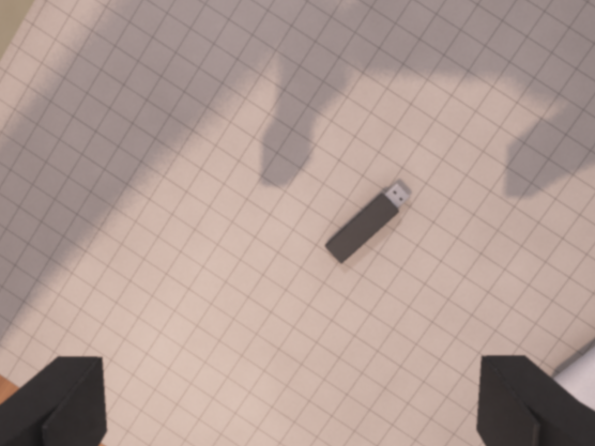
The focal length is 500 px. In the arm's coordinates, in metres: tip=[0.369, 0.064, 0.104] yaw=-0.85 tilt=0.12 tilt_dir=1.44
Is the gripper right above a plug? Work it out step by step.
Plug: at (366, 224)
Going straight down, the gripper lands at: (311, 283)
Error right in the image: about 0.023 m
Error up in the image: about 0.026 m
Image right, in the arm's axes = (cos(yaw), sin(yaw)) = (cos(-0.85), sin(-0.85)) = (0.660, -0.751)
Image up, in the arm's axes = (-sin(yaw), cos(yaw)) = (0.751, 0.660)
Move = error right * image right + error up * image up = 0.023 * (0.660, -0.751) + 0.026 * (0.751, 0.660) = (0.035, 0.000) m
Goal = tip + move = (0.369, 0.064) + (0.035, 0.000) = (0.404, 0.064) m
Distance to move = sqrt(0.035^2 + 0.000^2) = 0.035 m
Lined up (within 0.02 m)? 0.035 >= 0.02, so no
